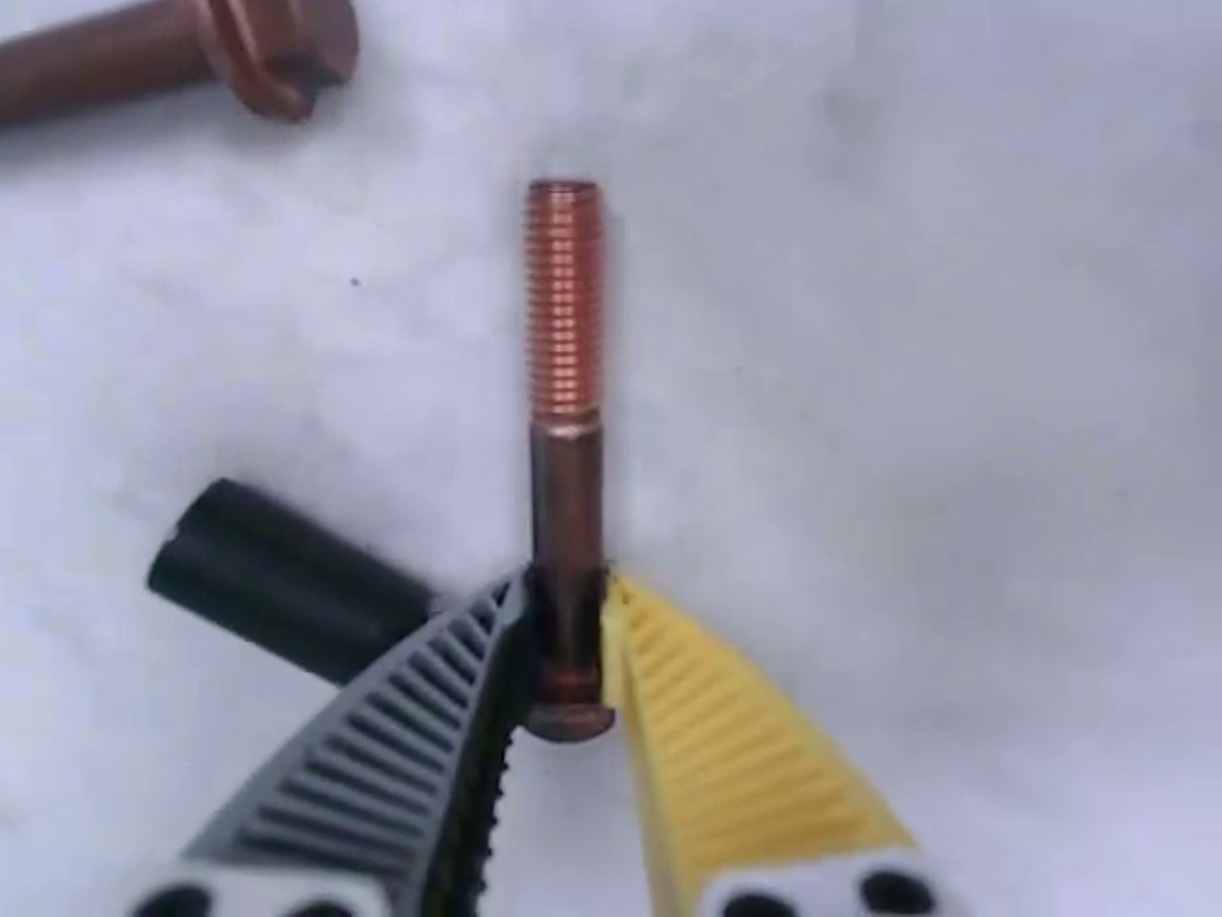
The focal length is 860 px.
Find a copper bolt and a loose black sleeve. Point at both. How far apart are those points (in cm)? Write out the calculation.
Copper bolt: pixel (566, 383), depth ≈ 11.0 cm
Loose black sleeve: pixel (287, 583), depth ≈ 11.5 cm
Offset in the image plane ≈ 4.6 cm
Depth offset = 11.5 − 11.0 = 0.5 cm
Straight-line distance = √(offset in the image plane² + depth offset²) = √(4.6² + 0.5²) = 4.6 cm
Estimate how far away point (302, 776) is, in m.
0.084
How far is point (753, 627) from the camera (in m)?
0.130
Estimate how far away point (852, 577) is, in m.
0.126
